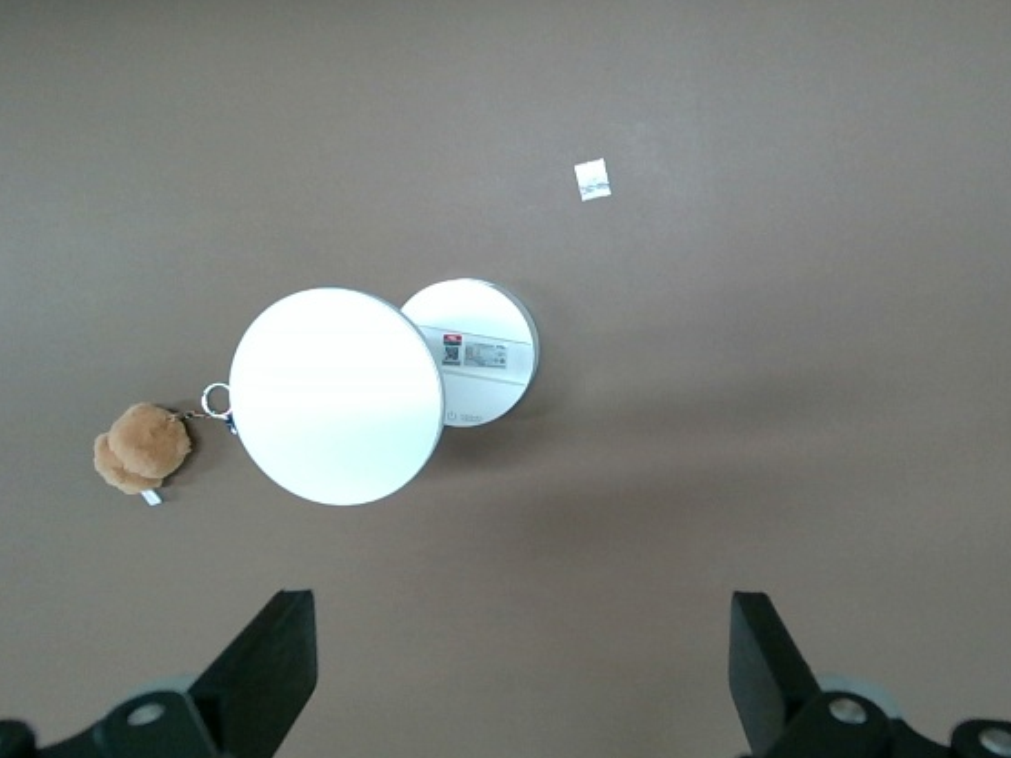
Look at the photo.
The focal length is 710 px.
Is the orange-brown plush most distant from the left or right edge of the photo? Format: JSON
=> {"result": "right"}
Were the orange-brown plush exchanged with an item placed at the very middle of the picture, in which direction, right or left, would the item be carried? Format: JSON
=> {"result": "left"}
